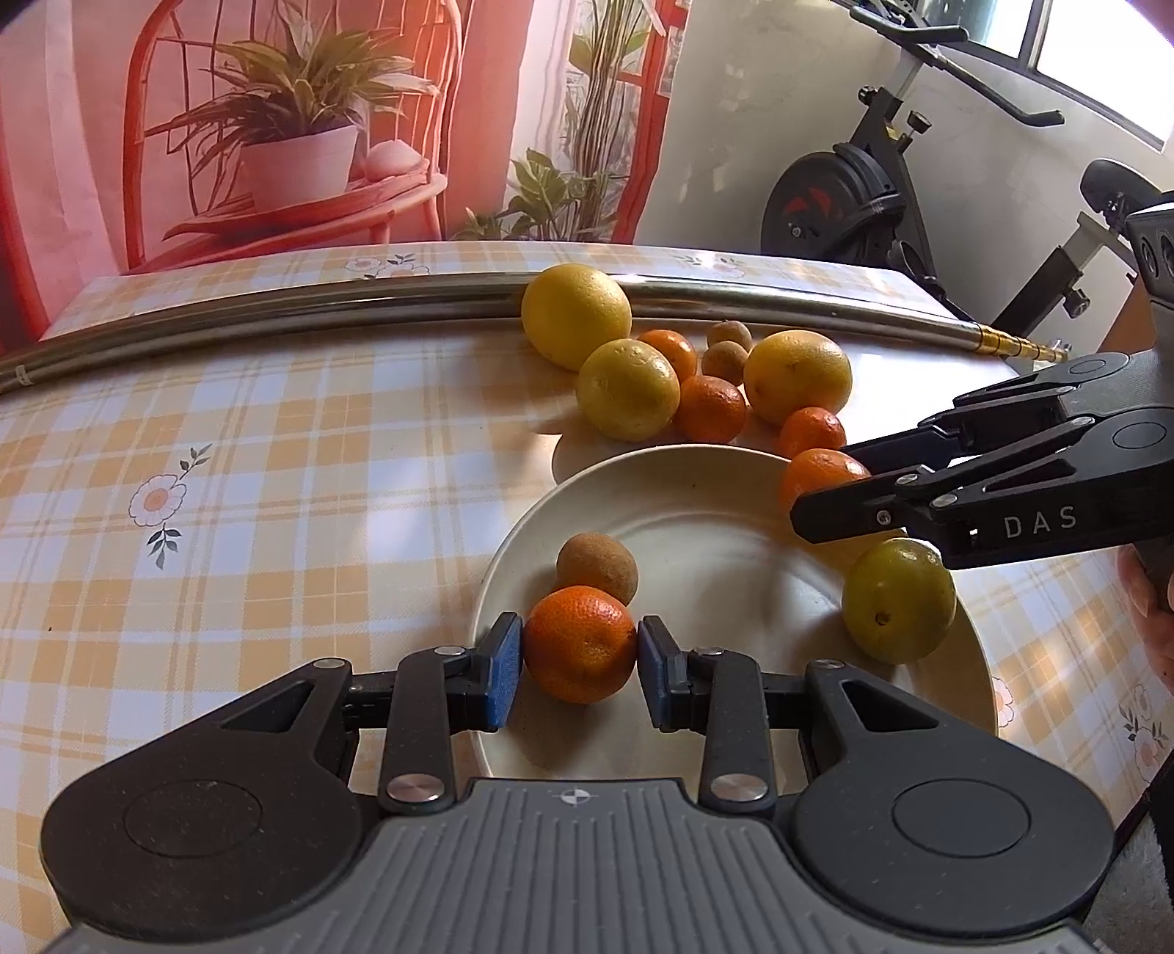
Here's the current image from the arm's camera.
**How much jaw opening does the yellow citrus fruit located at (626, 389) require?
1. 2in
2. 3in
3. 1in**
1

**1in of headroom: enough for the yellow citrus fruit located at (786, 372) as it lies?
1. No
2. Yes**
1

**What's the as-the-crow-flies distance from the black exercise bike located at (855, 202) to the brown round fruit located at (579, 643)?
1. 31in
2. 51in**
2

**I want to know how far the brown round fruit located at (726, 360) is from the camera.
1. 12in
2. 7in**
1

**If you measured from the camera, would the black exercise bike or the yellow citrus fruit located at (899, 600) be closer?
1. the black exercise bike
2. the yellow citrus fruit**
2

